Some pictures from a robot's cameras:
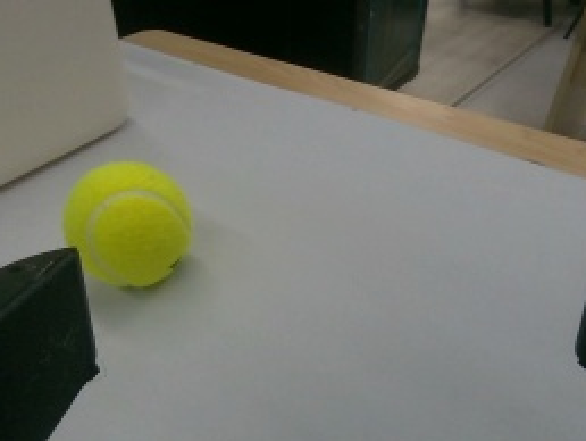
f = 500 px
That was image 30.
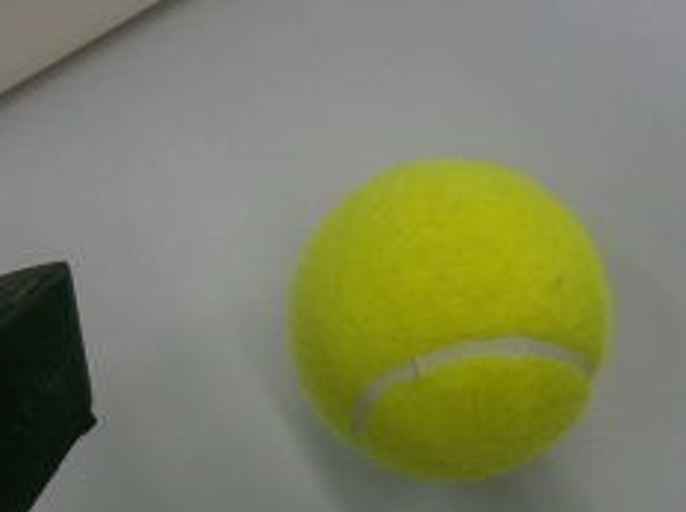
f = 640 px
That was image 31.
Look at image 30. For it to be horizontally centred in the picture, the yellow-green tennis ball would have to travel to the right.
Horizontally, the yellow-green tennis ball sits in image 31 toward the right.
